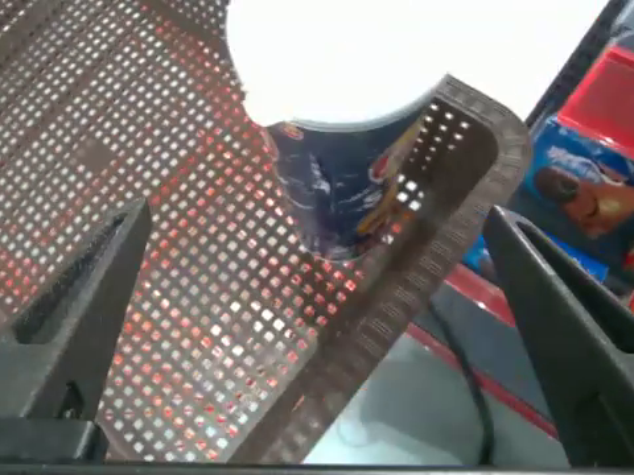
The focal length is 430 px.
The distance between the lens and pixel x=403, y=67 is 132 mm.
From the viewpoint of this photo, the blue can near x=342, y=185 is 177 mm away.
In this image, the depth of pixel x=308, y=69 is roughly 131 mm.
The distance from the camera to pixel x=386, y=91 is 131 mm.
Of pixel x=334, y=136 and pixel x=365, y=162, the more remote from the camera is pixel x=365, y=162.
The range from the camera to pixel x=382, y=160 is 165 mm.
Along the camera's viewing axis, pixel x=337, y=173 is 166 mm out.
